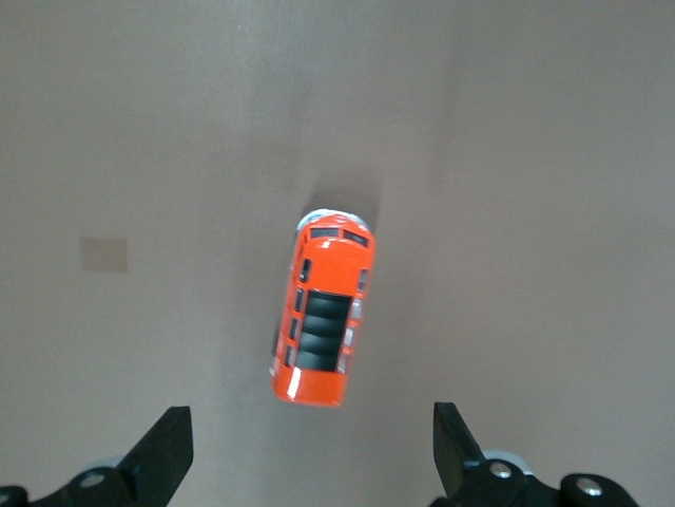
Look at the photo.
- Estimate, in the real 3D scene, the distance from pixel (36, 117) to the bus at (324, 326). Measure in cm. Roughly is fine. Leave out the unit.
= 21
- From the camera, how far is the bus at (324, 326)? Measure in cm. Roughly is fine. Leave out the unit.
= 25
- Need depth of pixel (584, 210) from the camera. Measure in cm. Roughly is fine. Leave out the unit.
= 30
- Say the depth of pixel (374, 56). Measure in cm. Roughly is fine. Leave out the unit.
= 26
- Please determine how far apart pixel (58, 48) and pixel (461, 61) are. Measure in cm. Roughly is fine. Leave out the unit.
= 25
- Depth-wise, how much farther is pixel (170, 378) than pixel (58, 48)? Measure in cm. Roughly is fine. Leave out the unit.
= 5
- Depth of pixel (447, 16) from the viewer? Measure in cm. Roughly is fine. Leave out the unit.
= 26
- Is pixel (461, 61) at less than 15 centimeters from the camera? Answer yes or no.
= No.
